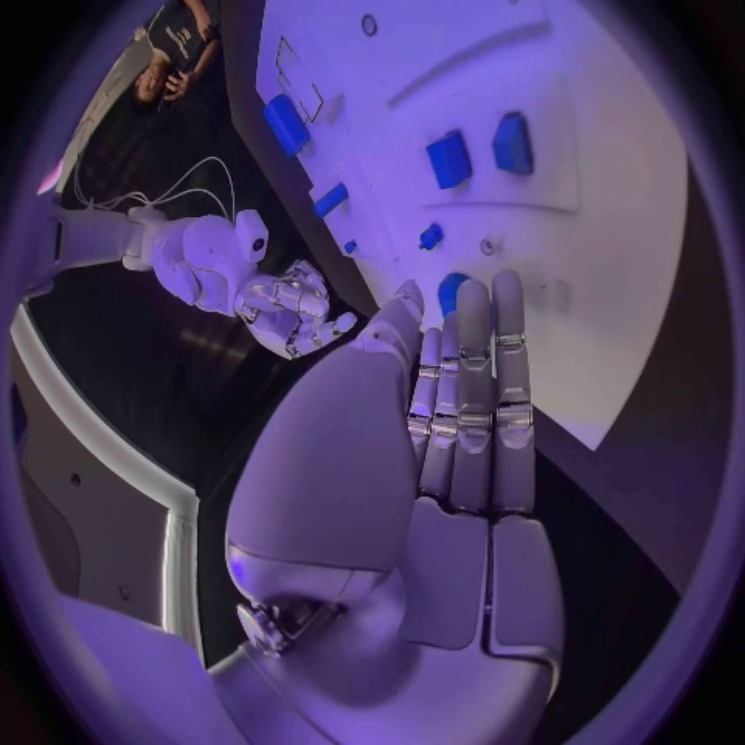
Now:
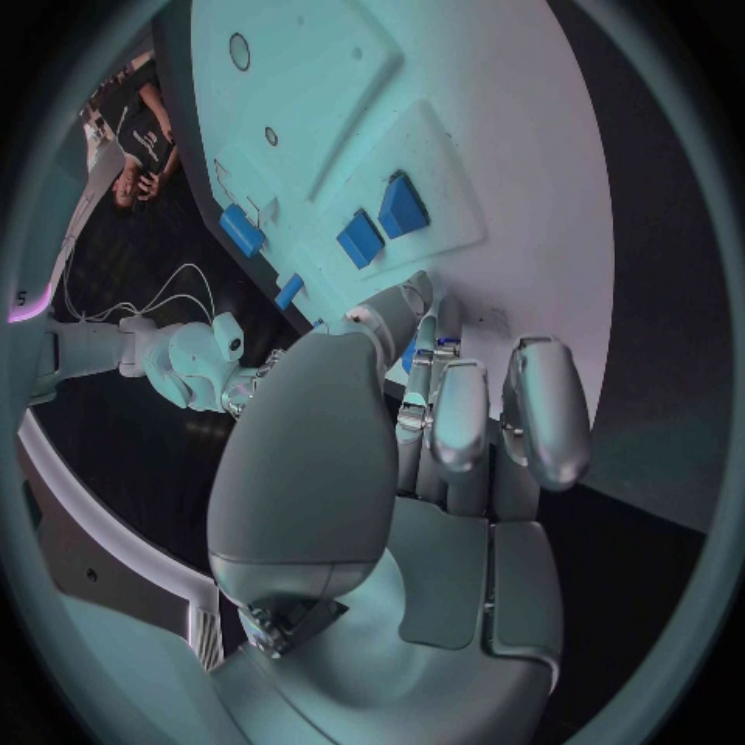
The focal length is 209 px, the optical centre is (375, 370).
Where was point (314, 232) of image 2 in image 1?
[381, 141]
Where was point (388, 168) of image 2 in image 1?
[507, 105]
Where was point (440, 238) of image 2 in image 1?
[536, 191]
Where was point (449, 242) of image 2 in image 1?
[544, 200]
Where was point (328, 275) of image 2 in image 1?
[381, 193]
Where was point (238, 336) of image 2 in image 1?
[262, 235]
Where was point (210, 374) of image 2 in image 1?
[226, 272]
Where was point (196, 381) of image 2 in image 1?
[210, 276]
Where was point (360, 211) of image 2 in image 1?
[456, 133]
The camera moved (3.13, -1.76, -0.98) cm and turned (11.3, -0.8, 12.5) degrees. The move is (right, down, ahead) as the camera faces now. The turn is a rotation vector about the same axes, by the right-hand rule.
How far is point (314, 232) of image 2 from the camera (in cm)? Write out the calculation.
Same point in image 1: (381, 141)
Lens distortion: too large to triangulate
Estimated depth ≈ 16.2 cm
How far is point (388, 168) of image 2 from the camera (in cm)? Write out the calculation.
Same point in image 1: (507, 105)
Lens distortion: too large to triangulate
Estimated depth ≈ 7.7 cm
